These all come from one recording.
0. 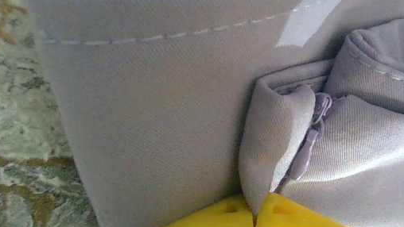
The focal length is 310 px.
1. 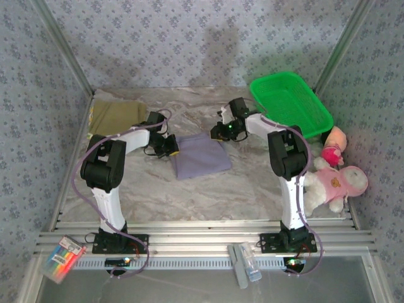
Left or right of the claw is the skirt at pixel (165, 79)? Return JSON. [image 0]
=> {"value": "left"}
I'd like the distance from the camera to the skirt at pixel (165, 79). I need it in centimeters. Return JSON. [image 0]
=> {"value_cm": 6.2}
